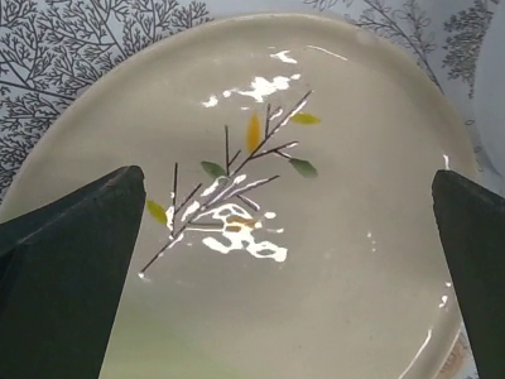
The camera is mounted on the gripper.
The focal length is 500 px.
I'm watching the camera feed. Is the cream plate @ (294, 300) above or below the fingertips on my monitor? below
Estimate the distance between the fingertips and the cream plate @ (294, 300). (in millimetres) 92 millimetres
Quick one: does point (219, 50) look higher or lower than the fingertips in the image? higher
